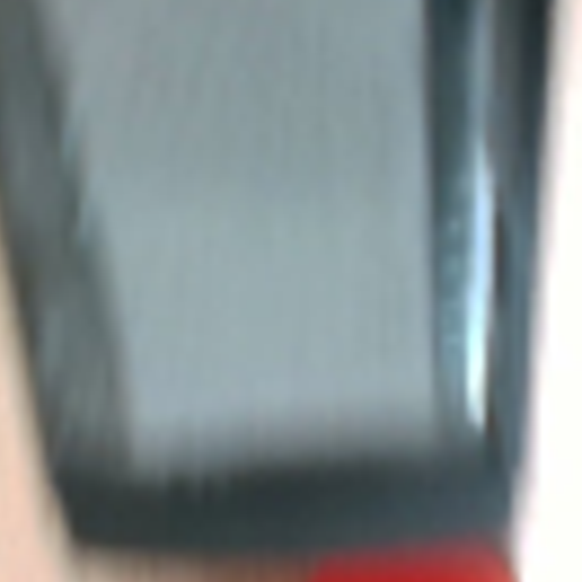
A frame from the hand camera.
the spot at (542, 436) depth from viewpoint (m) = 0.224
distance camera to the spot at (577, 533) (m) = 0.233
camera range to the spot at (577, 392) (m) = 0.220
estimated depth of the spot at (568, 83) (m) = 0.197
the spot at (542, 436) to the spot at (577, 392) dist (m) = 0.010
